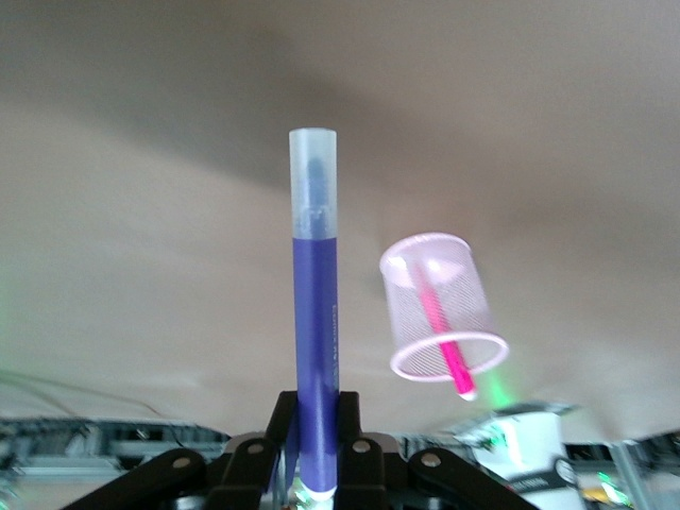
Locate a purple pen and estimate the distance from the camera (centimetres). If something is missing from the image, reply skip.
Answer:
316,351, 14.4 centimetres
